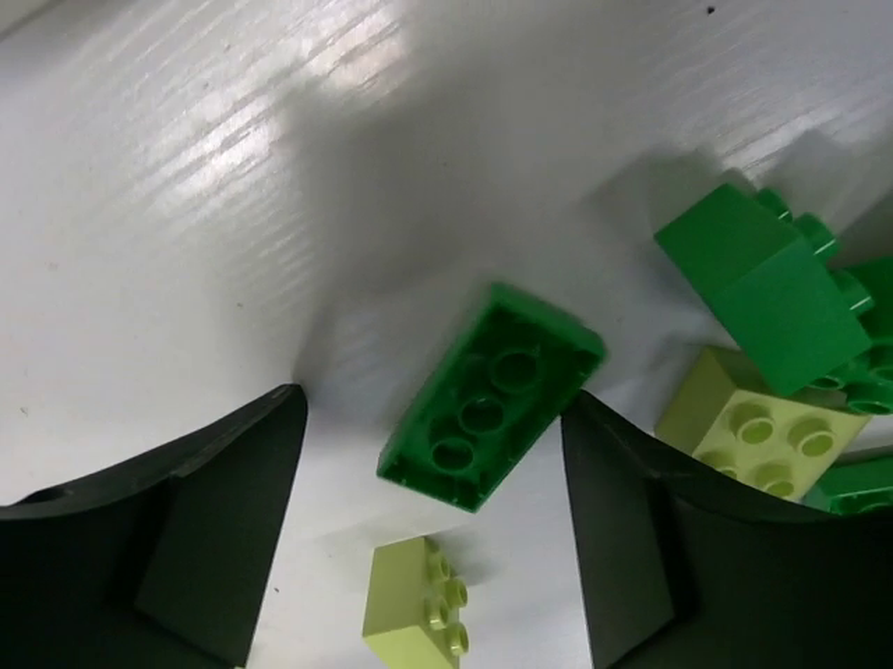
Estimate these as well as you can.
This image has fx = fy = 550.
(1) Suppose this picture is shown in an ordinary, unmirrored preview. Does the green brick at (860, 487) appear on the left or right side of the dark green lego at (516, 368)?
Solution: right
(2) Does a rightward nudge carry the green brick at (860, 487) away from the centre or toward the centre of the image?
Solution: away from the centre
